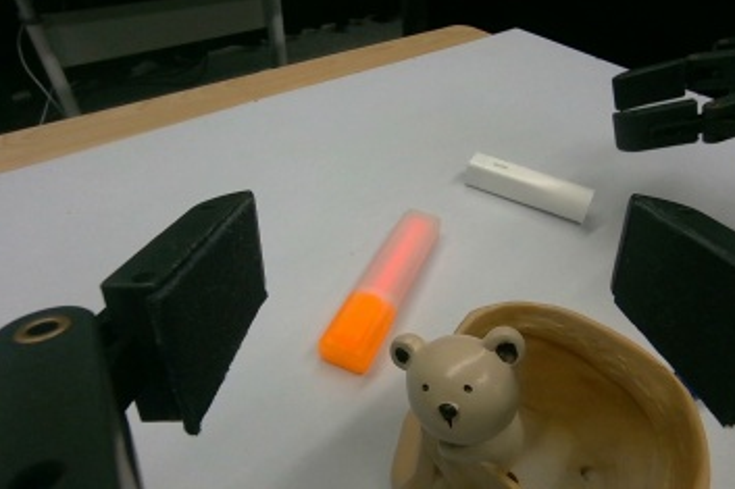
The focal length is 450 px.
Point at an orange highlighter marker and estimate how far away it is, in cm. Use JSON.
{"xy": [352, 338], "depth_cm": 21.3}
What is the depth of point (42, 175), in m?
0.311
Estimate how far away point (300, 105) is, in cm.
41.4
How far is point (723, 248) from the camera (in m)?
0.076
